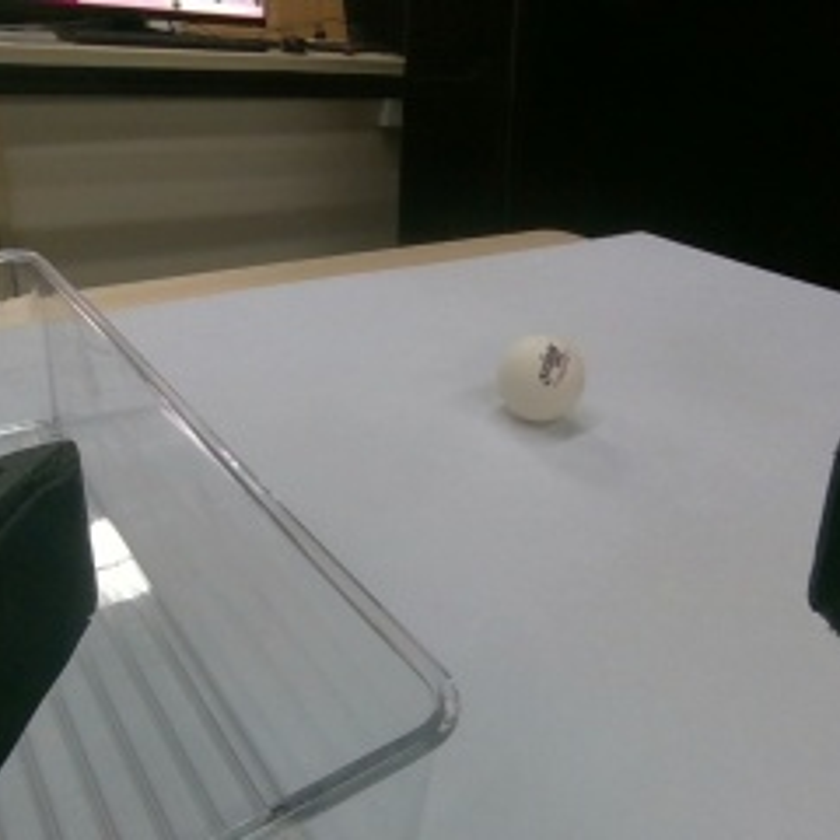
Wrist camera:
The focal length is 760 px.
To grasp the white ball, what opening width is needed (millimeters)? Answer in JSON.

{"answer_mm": 36}

